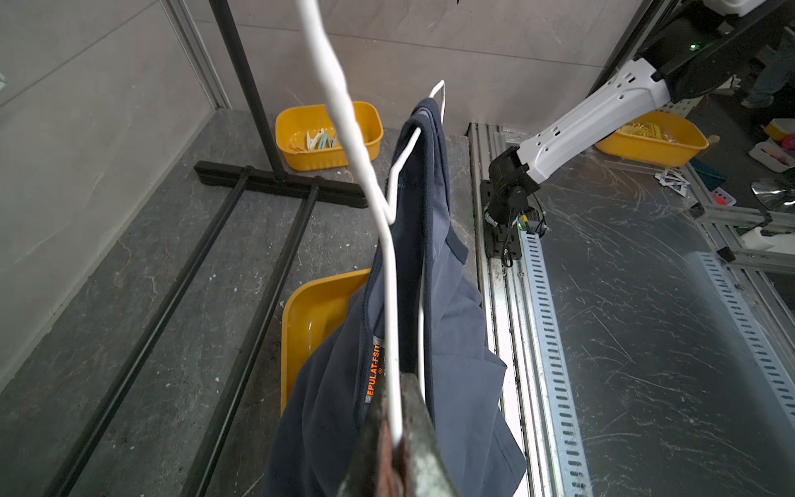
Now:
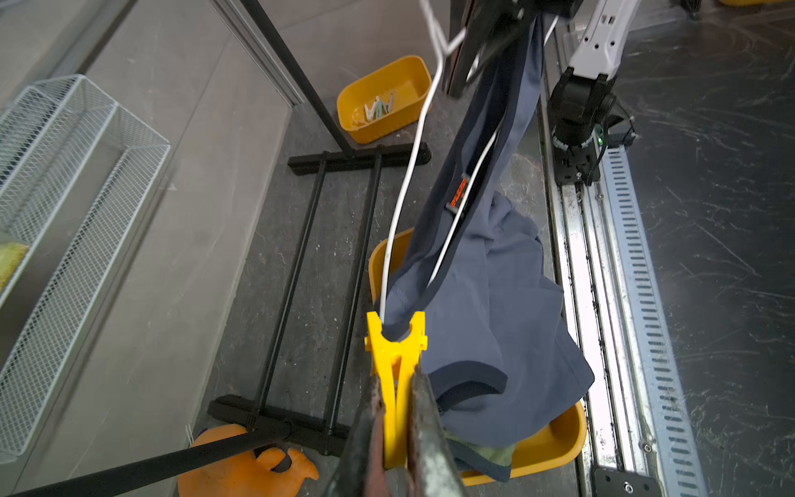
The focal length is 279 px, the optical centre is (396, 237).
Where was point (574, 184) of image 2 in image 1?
[500, 258]
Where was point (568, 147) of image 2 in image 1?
[497, 224]
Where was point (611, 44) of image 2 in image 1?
[546, 149]
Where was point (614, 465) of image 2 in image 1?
out of view
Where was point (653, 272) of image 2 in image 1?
[562, 352]
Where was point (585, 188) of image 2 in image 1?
[509, 264]
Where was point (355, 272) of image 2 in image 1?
[261, 317]
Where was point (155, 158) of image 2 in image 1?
out of view
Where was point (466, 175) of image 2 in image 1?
moved
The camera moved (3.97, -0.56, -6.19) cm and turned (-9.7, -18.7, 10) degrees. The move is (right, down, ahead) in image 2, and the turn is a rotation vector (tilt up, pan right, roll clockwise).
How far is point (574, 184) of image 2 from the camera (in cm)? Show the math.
In image 1: (500, 258)
Lens distortion: small
Without the rotation = (500, 258) rotated by (9.7, 18.7, -10) degrees = (622, 178)
Shift in x = 622 - 574 = 48 px
Pixels from centre = 622 - 396 = 226 px
Depth = (focal length * move right - pixels from centre * move ahead) / shift = (279 * 3.97 - 226 * (-6.19)) / 48 = (1107.63 - (-1398.94)) / 48 = 2506.57 / 48 = 52.2 cm
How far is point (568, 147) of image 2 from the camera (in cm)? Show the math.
In image 1: (497, 224)
Lens distortion: small
Without the rotation = (497, 224) rotated by (9.7, 18.7, -10) degrees = (614, 137)
Shift in x = 614 - 568 = 46 px
Pixels from centre = 614 - 396 = 218 px
Depth = (focal length * move right - pixels from centre * move ahead) / shift = (279 * 3.97 - 218 * (-6.19)) / 46 = (1107.63 - (-1349.42)) / 46 = 2457.05 / 46 = 53.4 cm
